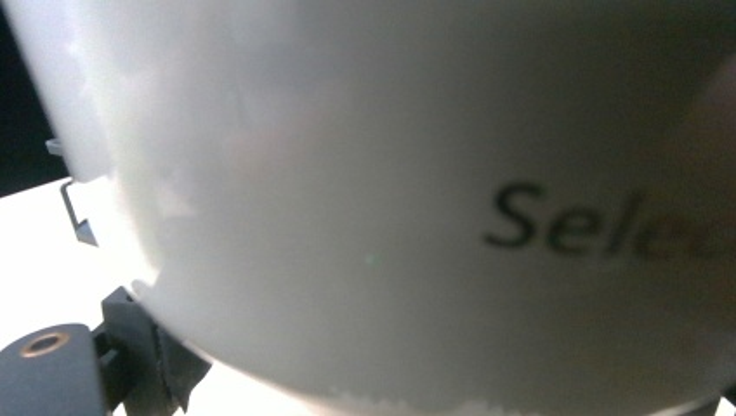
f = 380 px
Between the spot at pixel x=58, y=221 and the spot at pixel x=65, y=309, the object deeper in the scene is the spot at pixel x=58, y=221.
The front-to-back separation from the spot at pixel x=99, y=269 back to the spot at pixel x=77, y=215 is 97 millimetres.
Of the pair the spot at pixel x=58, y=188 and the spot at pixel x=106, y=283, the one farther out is the spot at pixel x=58, y=188.
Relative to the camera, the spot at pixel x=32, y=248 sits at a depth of 368 millimetres.
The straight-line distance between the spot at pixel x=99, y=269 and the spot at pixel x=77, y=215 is 144 millimetres.
